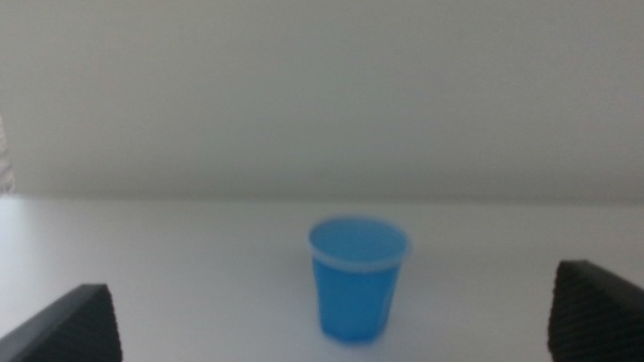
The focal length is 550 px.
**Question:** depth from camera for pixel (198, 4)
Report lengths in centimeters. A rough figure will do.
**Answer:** Approximately 56 cm.

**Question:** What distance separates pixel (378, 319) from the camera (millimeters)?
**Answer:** 381 mm, roughly.

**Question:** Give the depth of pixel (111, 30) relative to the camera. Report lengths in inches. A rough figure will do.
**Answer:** Depth: 22 in.

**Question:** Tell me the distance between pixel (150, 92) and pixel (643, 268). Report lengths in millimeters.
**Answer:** I'd say 513 mm.

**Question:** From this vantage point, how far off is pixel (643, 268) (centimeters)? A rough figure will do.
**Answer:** Approximately 51 cm.

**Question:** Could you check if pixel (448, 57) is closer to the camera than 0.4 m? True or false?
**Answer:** false

